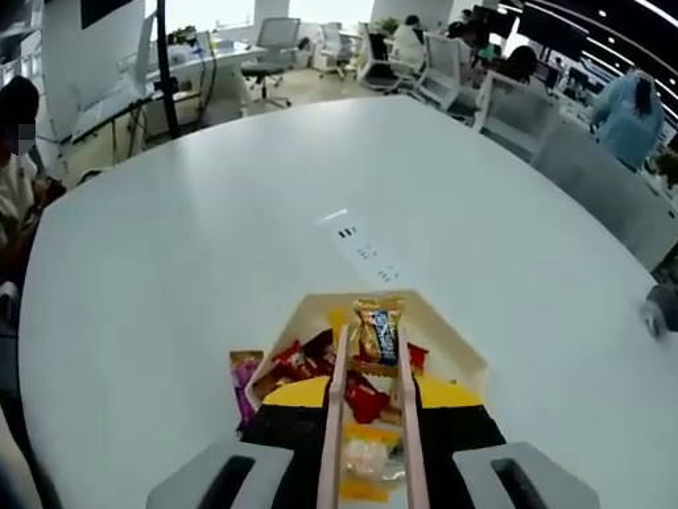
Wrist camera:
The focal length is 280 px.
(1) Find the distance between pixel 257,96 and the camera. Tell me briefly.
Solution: Pixel 257,96 sits about 98.2 inches away.
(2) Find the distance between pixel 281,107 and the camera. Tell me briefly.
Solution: Pixel 281,107 sits about 95.5 inches away.
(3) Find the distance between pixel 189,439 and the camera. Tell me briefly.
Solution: Pixel 189,439 sits about 7.6 inches away.
